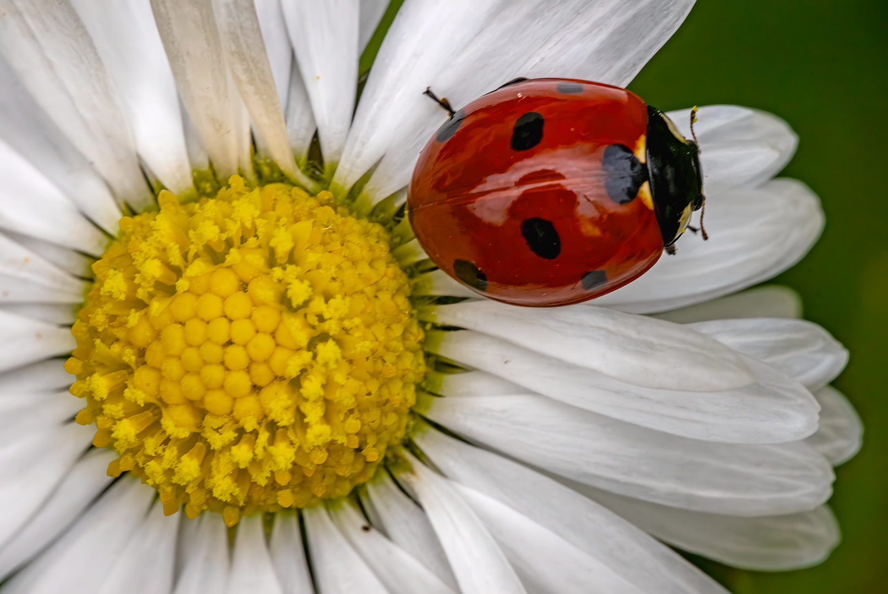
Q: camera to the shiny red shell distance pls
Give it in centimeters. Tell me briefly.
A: It's roughly 2.7 cm from the lens.
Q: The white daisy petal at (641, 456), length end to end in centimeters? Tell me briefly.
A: About 1.0 cm, I think.
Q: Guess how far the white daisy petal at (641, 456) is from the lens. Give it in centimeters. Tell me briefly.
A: 2.9 cm.
